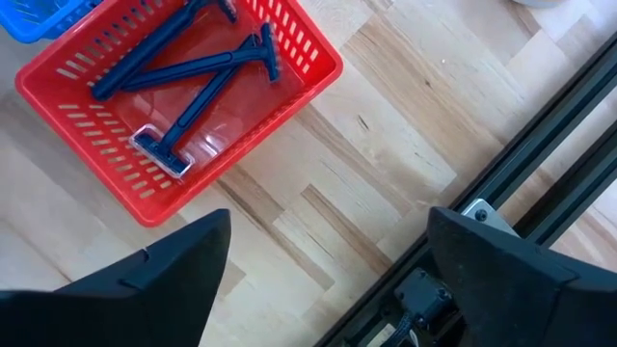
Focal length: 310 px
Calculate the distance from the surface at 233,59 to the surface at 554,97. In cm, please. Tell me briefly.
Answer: About 25.8 centimeters apart.
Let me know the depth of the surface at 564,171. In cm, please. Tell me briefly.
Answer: That's 26.2 centimeters.
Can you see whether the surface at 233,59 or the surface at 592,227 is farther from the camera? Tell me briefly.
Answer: My answer is the surface at 592,227.
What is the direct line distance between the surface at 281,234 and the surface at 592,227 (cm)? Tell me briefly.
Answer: About 26.9 centimeters apart.
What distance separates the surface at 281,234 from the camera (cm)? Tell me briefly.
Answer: 24.9 centimeters from the camera.
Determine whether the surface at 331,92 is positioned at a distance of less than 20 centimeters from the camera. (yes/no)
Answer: No.
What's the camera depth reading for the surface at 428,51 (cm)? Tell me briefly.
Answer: Roughly 24.6 centimeters from the viewpoint.
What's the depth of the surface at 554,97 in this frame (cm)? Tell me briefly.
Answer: 25.5 centimeters from the camera.
